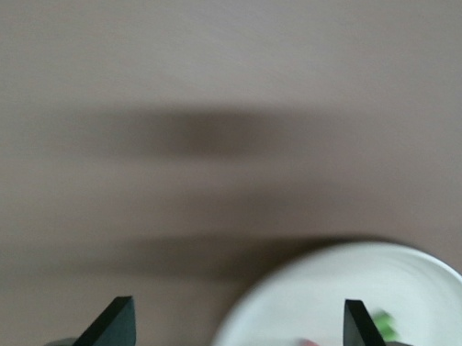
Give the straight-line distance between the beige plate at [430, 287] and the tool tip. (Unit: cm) 15.5
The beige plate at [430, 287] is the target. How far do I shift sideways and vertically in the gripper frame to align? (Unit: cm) right: 12.8 / down: 2.8
